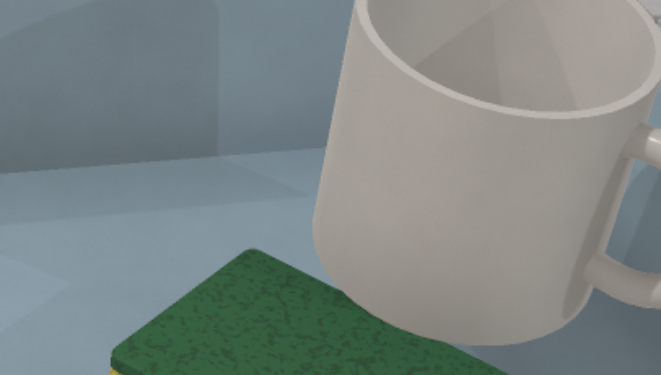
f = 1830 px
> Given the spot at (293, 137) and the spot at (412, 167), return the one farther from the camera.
the spot at (293, 137)
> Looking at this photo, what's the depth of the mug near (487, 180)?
48 cm
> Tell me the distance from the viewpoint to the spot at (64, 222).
60 cm
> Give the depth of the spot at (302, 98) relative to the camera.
64 cm
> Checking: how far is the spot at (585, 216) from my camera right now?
50 cm
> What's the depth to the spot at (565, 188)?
49 cm
